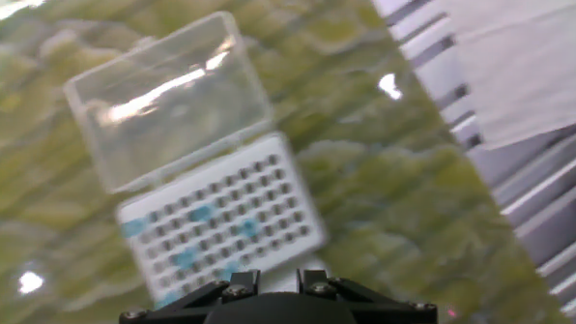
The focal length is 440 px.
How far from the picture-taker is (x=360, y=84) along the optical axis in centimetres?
35.3

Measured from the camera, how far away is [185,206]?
287 mm

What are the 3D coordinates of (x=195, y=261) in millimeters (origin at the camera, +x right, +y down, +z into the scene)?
(-61, 65, 288)

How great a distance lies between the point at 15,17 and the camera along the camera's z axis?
33.1 cm

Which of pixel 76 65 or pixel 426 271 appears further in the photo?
pixel 426 271

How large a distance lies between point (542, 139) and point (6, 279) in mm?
440

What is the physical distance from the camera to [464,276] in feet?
1.180

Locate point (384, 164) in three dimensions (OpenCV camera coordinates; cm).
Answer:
(7.8, 0.2, 35.4)

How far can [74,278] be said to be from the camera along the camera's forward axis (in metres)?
0.334

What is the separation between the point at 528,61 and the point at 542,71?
0.015 metres

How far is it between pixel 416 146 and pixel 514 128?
8.6 centimetres

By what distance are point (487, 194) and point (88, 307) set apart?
0.329m

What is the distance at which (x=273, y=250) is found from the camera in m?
0.298

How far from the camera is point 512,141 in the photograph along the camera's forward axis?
1.199 ft

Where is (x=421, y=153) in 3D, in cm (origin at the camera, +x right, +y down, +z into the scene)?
(10.9, -0.7, 35.7)

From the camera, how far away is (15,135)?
33.1 centimetres

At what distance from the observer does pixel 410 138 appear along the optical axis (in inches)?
14.03

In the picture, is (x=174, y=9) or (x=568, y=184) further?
(x=568, y=184)

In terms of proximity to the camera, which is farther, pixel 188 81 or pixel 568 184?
pixel 568 184

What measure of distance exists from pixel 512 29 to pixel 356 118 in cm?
15.2

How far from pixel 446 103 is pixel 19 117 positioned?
0.335m
